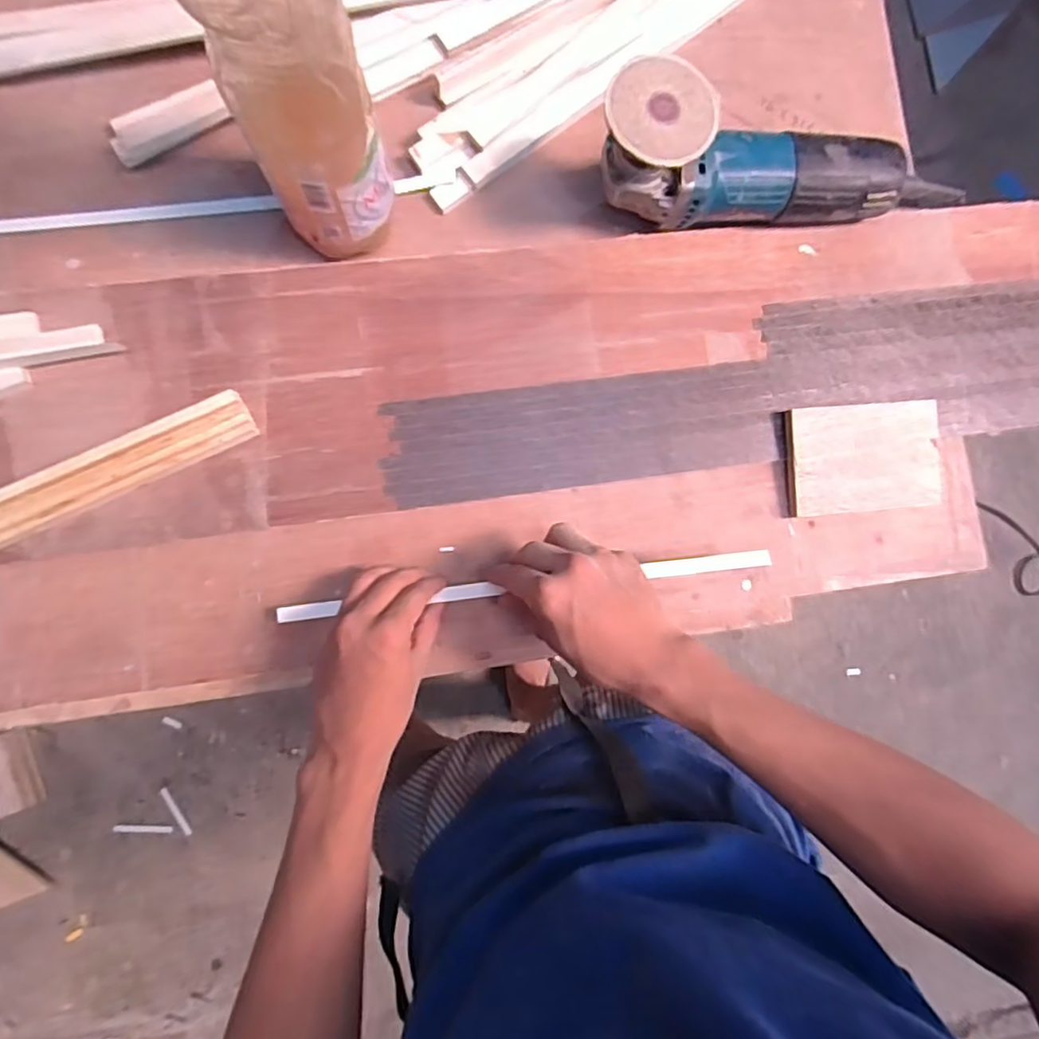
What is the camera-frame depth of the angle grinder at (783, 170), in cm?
48.2
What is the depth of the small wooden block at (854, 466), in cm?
52.2
